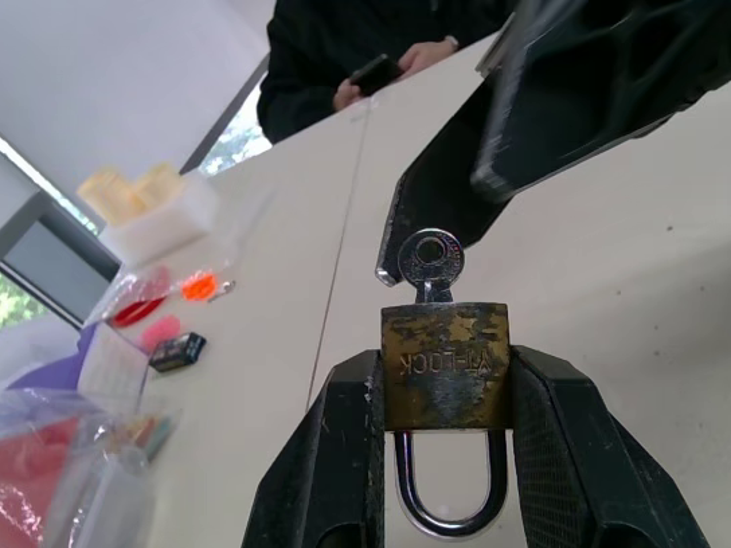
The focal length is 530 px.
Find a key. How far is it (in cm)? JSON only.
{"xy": [432, 254], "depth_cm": 10.8}
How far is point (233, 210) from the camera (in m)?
0.632
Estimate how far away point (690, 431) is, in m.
0.211
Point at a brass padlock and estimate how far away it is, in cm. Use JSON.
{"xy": [444, 348], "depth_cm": 9.4}
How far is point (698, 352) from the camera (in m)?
0.231
